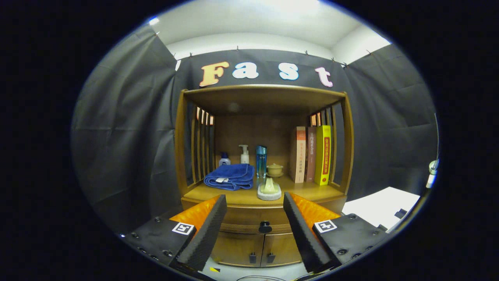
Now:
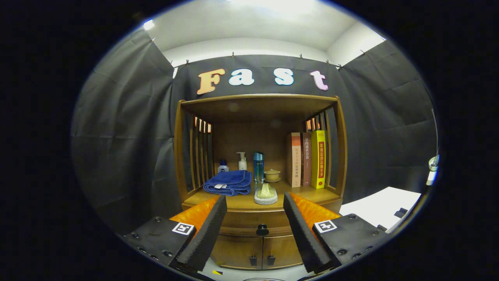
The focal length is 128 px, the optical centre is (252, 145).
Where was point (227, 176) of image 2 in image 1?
[228, 169]
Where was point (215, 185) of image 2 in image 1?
[216, 179]
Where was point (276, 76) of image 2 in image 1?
[280, 71]
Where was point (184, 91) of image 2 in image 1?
[187, 83]
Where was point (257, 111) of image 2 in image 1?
[262, 104]
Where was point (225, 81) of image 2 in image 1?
[229, 74]
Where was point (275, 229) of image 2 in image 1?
[278, 226]
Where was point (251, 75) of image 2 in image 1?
[255, 69]
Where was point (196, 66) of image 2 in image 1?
[199, 58]
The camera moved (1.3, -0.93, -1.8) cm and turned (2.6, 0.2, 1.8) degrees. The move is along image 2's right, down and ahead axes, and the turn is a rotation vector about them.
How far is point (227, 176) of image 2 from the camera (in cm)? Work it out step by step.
Match in image 1: (228, 169)
Lens distortion: too large to triangulate
Depth by eye ~ 53.1 cm
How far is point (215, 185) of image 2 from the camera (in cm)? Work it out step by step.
Match in image 1: (216, 179)
Lens distortion: too large to triangulate
Depth by eye ~ 46.1 cm
